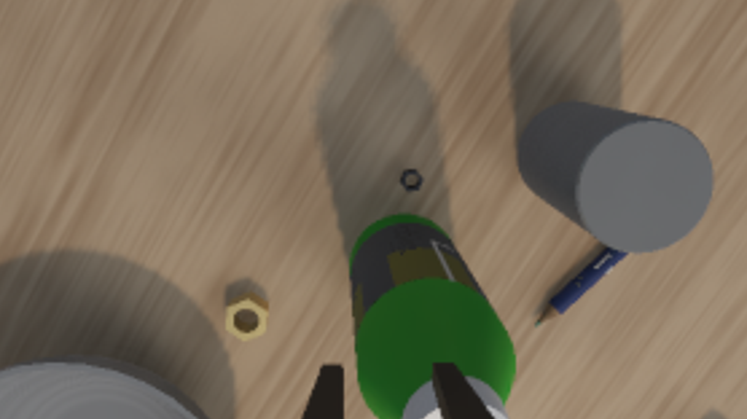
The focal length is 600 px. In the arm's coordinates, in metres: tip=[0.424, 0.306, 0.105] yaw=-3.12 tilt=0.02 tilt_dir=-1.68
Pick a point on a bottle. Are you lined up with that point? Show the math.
Bottle: pixel (420, 331)
Going straight down, the gripper lands at: (356, 188)
Gap right in the picture ≈ 0.016 m
Gap up in the picture ≈ -0.020 m
Picture right, in the arm's axes = (cos(yaw), sin(yaw)) = (cos(-3.12), sin(-3.12)) = (-1.000, -0.022)
Picture up, in the arm's axes = (-sin(yaw), cos(yaw)) = (0.022, -1.000)
Move = gap right * picture right + gap up * picture up = 0.016 * (-1.000, -0.022) + (-0.020) * (0.022, -1.000) = (-0.016, 0.020) m
Goal = tip + move = (0.424, 0.306) + (-0.016, 0.020) = (0.408, 0.326) m
Distance to move = sqrt((-0.016)^2 + 0.020^2) = 0.026 m
Lined up (within 0.02 m)? 0.026 >= 0.02, so no
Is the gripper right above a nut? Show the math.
Nut: pixel (237, 323)
Going straight down, the gripper lands at: (356, 188)
Gap right in the picture ≈ -0.059 m
Gap up in the picture ≈ -0.066 m
Picture right, in the arm's axes = (cos(yaw), sin(yaw)) = (cos(-3.12), sin(-3.12)) = (-1.000, -0.022)
Picture up, in the arm's axes = (-sin(yaw), cos(yaw)) = (0.022, -1.000)
Move = gap right * picture right + gap up * picture up = -0.059 * (-1.000, -0.022) + (-0.066) * (0.022, -1.000) = (0.058, 0.067) m
Goal = tip + move = (0.424, 0.306) + (0.058, 0.067) = (0.482, 0.373) m
Distance to move = sqrt(0.058^2 + 0.067^2) = 0.089 m
Lined up (within 0.02 m)? 0.089 >= 0.02, so no
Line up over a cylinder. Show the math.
Cylinder: pixel (616, 173)
Going straight down, the gripper lands at: (356, 188)
Gap right in the picture ≈ 0.090 m
Gap up in the picture ≈ 0.021 m
Picture right, in the arm's axes = (cos(yaw), sin(yaw)) = (cos(-3.12), sin(-3.12)) = (-1.000, -0.022)
Picture up, in the arm's axes = (-sin(yaw), cos(yaw)) = (0.022, -1.000)
Move = gap right * picture right + gap up * picture up = 0.090 * (-1.000, -0.022) + 0.021 * (0.022, -1.000) = (-0.090, -0.023) m
Goal = tip + move = (0.424, 0.306) + (-0.090, -0.023) = (0.334, 0.283) m
Distance to move = sqrt((-0.090)^2 + (-0.023)^2) = 0.093 m
Lined up before the move (within 0.02 m)? 0.093 >= 0.02, so no
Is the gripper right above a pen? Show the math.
Pen: pixel (581, 283)
Going straight down, the gripper lands at: (356, 188)
Gap right in the picture ≈ 0.108 m
Gap up in the picture ≈ -0.047 m
Picture right, in the arm's axes = (cos(yaw), sin(yaw)) = (cos(-3.12), sin(-3.12)) = (-1.000, -0.022)
Picture up, in the arm's axes = (-sin(yaw), cos(yaw)) = (0.022, -1.000)
Move = gap right * picture right + gap up * picture up = 0.108 * (-1.000, -0.022) + (-0.047) * (0.022, -1.000) = (-0.109, 0.045) m
Goal = tip + move = (0.424, 0.306) + (-0.109, 0.045) = (0.315, 0.351) m
Distance to move = sqrt((-0.109)^2 + 0.045^2) = 0.118 m
Lined up (within 0.02 m)? 0.118 >= 0.02, so no
